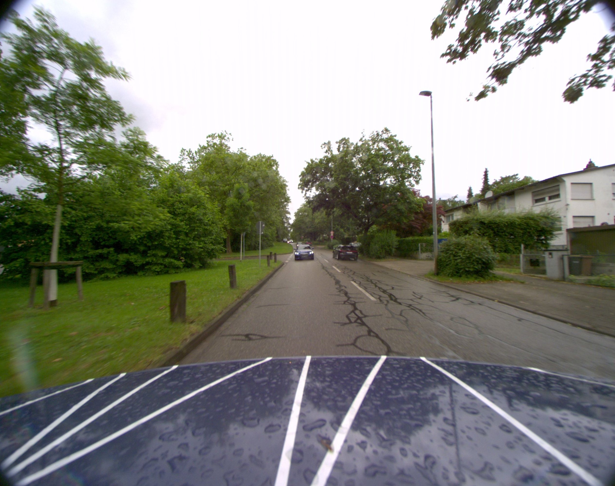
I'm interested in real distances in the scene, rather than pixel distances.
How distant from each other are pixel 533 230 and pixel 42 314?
21.4m

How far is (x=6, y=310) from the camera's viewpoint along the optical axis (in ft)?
17.5

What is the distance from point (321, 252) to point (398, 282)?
26.4 metres

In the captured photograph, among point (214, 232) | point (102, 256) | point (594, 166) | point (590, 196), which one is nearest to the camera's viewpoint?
point (102, 256)

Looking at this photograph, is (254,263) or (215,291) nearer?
(215,291)

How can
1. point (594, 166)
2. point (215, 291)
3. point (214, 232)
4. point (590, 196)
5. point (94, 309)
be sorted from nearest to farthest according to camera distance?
point (94, 309) < point (215, 291) < point (214, 232) < point (590, 196) < point (594, 166)

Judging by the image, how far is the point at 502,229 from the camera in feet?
43.9

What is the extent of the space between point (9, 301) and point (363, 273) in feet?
42.9

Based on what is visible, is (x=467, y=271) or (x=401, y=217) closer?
(x=467, y=271)

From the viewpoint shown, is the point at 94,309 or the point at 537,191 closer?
the point at 94,309

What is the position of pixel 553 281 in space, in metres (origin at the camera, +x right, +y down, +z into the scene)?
(9.65, 1.50, 8.62)

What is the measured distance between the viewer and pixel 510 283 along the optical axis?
28.3ft

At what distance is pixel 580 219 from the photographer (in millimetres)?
16725

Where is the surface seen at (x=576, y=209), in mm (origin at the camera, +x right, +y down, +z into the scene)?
(20349, -2498, 16641)

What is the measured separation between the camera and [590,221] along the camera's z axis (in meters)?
16.7

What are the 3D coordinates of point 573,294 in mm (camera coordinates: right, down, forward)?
(8551, 1661, 7068)

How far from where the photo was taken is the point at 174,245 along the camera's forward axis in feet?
41.2

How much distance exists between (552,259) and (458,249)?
3129mm

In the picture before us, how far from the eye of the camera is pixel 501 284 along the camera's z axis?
343 inches

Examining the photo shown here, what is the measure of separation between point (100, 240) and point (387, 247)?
1945cm

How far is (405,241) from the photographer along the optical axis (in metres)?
21.6

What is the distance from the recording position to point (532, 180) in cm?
4765

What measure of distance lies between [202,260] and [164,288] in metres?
6.49
